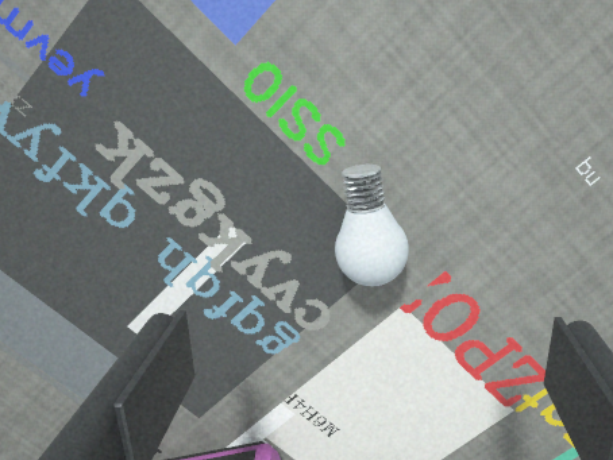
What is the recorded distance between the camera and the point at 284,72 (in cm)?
14.9

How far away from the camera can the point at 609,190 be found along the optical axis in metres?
0.151

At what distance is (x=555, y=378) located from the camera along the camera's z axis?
0.111 m

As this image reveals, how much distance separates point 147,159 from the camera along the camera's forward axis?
0.164 metres

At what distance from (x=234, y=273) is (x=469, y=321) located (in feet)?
0.278

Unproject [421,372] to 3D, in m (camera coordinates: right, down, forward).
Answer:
(0.043, 0.054, 0.184)

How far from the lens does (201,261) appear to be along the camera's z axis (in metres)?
0.176

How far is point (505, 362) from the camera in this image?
7.01 inches

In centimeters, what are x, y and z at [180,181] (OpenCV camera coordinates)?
(-4.0, -1.6, 16.6)

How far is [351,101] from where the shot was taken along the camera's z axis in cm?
15.0

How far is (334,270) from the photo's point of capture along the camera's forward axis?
6.76 inches
